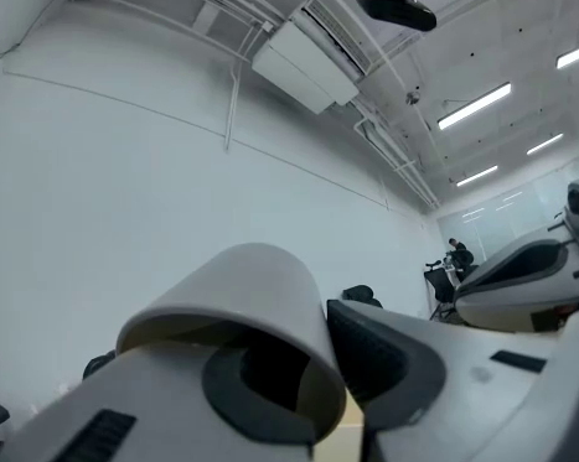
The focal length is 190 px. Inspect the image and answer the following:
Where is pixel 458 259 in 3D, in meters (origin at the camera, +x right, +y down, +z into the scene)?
(1.470, 0.291, 1.275)

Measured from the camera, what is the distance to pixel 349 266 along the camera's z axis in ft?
5.39

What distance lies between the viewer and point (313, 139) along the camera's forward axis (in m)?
1.84

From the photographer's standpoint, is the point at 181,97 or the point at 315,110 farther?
the point at 315,110

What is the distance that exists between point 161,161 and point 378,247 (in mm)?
2253

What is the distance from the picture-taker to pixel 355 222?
1933 mm

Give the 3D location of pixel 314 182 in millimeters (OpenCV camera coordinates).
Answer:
(221, -438, 1642)

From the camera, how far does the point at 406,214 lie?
3343 millimetres

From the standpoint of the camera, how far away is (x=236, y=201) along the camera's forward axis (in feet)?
3.57

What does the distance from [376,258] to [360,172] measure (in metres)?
1.21

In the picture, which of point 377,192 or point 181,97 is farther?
point 377,192

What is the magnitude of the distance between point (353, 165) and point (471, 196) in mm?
4868

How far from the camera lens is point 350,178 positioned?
7.044 ft

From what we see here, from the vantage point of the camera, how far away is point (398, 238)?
2.70 metres

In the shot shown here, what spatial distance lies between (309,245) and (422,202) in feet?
16.97

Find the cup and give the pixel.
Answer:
(248, 289)

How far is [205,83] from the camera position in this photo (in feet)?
3.62

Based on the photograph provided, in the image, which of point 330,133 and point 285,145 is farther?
point 330,133
